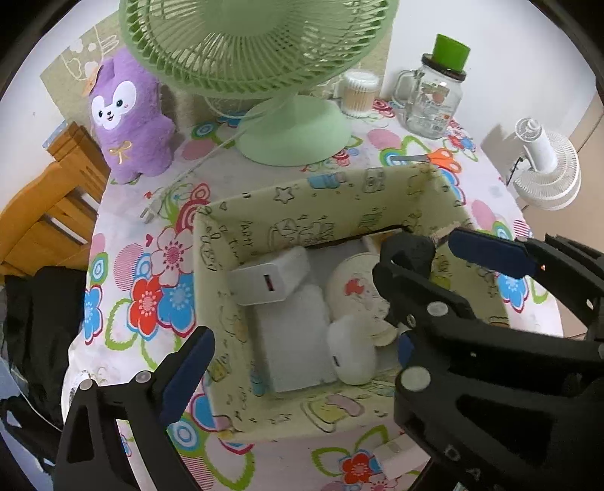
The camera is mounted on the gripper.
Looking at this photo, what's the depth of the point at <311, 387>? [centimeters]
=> 15.8cm
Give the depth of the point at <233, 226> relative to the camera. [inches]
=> 6.7in
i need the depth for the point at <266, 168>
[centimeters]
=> 28.4cm
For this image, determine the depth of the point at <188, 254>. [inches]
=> 9.5in
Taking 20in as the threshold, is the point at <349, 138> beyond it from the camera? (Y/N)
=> N
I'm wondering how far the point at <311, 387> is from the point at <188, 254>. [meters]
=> 0.191m
